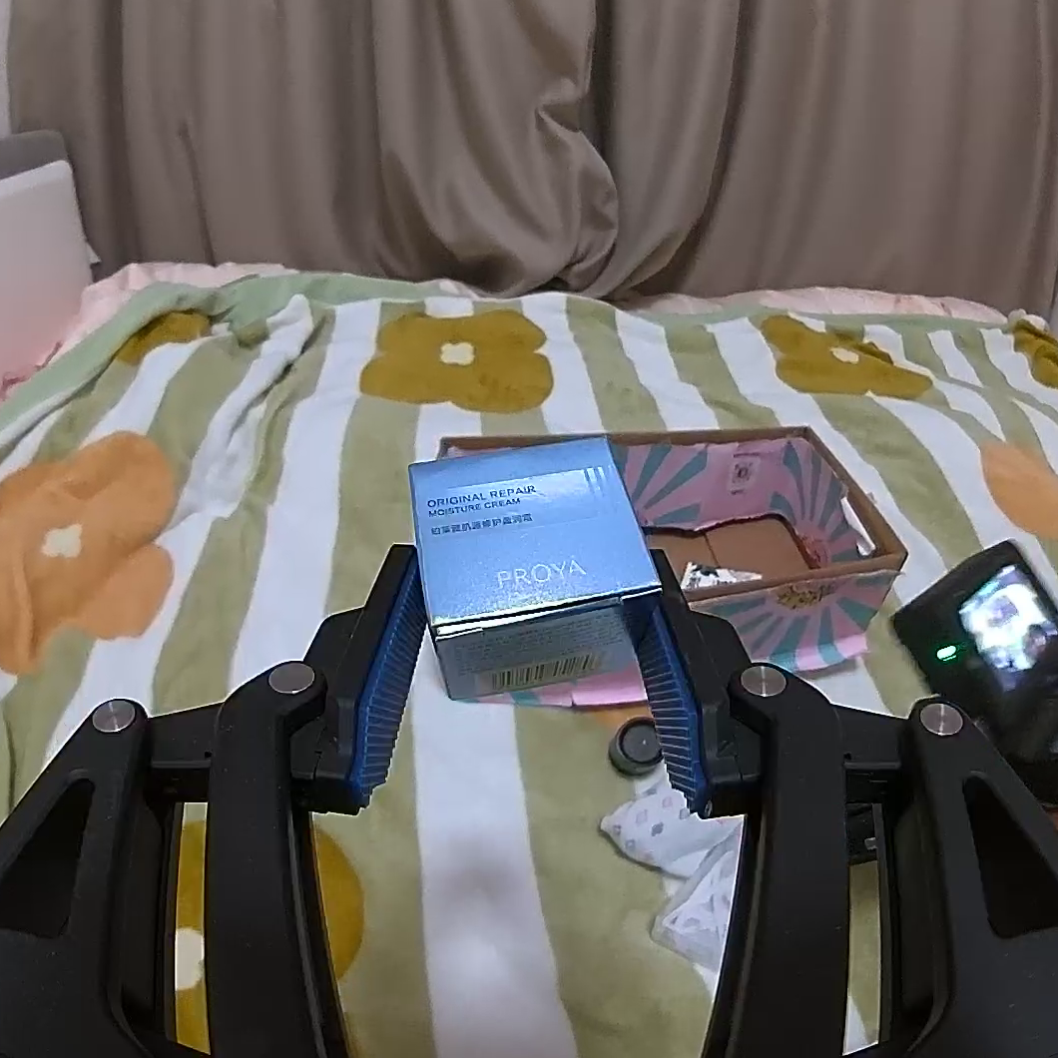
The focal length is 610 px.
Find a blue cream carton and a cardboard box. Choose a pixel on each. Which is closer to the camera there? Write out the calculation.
Blue cream carton: at (541, 589), depth ≈ 10.7 cm
Cardboard box: at (769, 503), depth ≈ 55.2 cm
Compare the depths: 10.7 < 55.2
Closer to the camera: blue cream carton
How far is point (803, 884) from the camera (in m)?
0.048
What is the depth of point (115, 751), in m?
0.061
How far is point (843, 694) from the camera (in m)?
0.406
